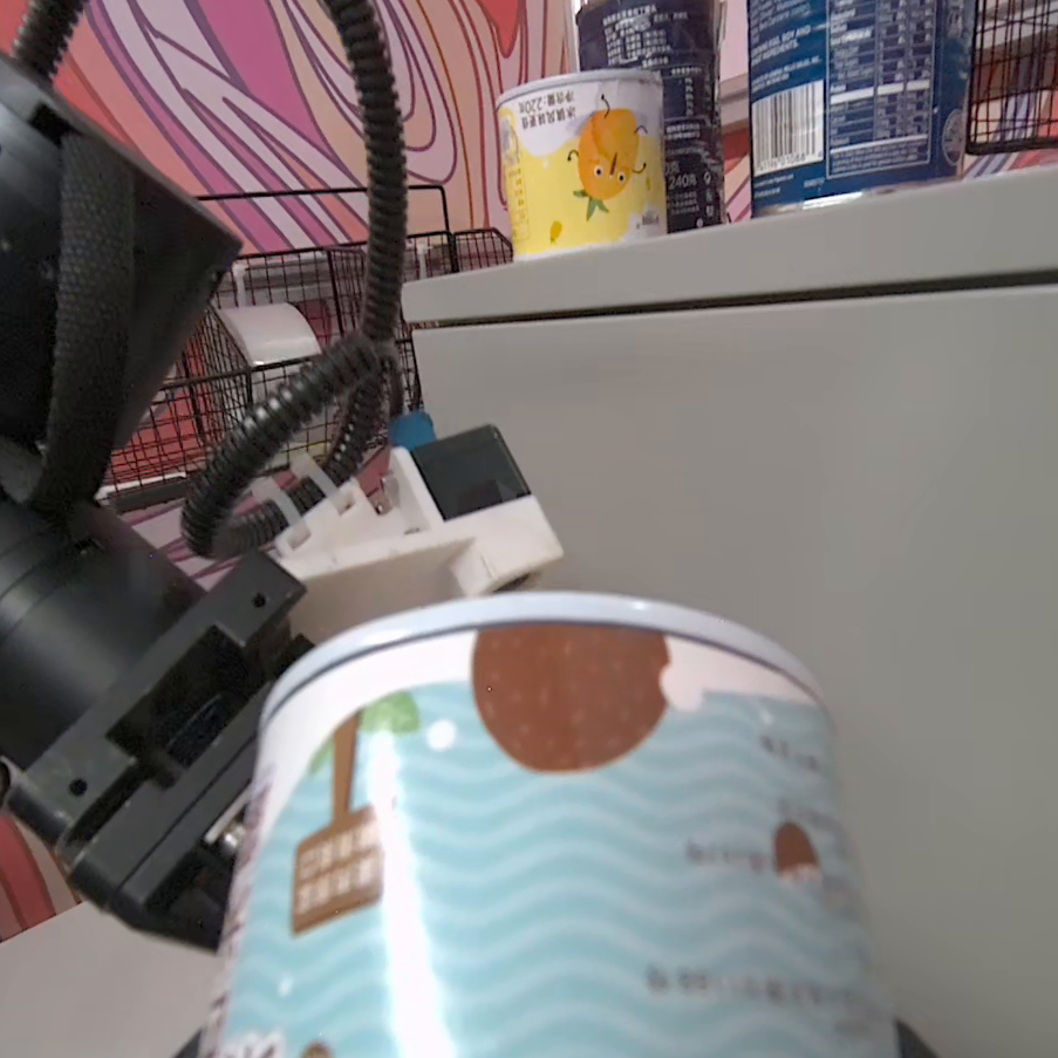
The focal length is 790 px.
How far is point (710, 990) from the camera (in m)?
0.063
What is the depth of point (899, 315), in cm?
20.9
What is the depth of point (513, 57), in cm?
70.6
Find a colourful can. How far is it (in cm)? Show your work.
Pixel: (579, 128)
Edge pixels: (502, 170), (663, 151)
Span in the image = √((663 - 502)² + (170 - 151)²) = 162 px
Real span ≈ 7.1 cm
Distance = focal length · real span / span in the image = 790 · 7.1 / 162 = 34.6 cm
